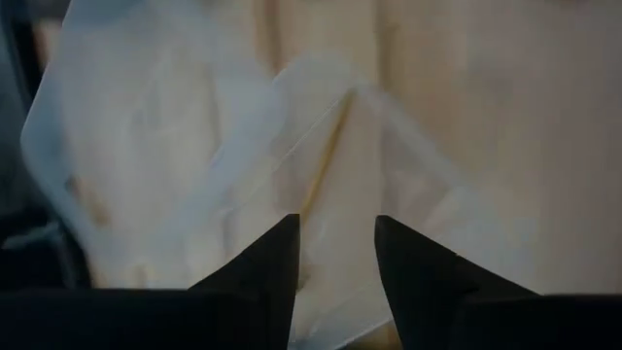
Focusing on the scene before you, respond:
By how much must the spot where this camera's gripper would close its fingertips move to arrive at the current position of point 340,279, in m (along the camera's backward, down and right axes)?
(-0.143, 0.062, 0.012)

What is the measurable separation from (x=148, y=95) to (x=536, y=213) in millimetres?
327

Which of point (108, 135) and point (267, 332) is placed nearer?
point (267, 332)

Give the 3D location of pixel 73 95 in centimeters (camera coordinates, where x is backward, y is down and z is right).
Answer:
(-34.1, -9.0, -26.3)

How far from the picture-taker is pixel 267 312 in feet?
0.197

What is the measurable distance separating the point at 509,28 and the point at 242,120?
0.192 m

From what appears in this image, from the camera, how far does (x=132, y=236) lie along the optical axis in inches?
13.69

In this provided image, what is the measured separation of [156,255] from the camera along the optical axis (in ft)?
1.109

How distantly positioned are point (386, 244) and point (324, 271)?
17.6cm

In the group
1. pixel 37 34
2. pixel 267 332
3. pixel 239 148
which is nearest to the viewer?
pixel 267 332

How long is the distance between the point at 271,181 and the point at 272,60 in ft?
0.309

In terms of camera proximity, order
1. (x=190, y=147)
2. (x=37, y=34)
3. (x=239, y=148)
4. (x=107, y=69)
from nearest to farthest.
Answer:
1. (x=239, y=148)
2. (x=190, y=147)
3. (x=107, y=69)
4. (x=37, y=34)

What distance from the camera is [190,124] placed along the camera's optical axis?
283mm

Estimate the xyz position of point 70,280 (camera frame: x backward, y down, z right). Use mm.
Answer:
(-388, 127, -302)

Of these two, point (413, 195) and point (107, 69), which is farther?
point (107, 69)

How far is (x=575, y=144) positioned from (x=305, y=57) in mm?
176

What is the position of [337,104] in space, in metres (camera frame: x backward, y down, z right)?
(-0.225, -0.053, 0.017)

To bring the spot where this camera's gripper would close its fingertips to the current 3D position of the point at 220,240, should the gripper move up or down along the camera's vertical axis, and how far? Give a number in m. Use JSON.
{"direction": "down", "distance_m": 0.040}

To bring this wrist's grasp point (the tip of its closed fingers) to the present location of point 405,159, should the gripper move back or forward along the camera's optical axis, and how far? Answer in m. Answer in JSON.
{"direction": "forward", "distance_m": 0.104}

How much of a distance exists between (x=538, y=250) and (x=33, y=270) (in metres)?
0.530

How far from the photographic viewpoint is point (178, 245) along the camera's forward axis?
1.052ft

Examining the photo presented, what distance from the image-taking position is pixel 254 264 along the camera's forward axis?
69 millimetres

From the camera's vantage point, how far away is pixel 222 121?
26.8 cm

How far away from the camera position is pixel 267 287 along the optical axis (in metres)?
0.060

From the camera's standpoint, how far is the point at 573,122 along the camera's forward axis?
0.174 metres

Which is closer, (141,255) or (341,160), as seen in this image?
(341,160)

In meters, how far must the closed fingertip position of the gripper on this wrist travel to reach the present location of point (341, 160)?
0.127
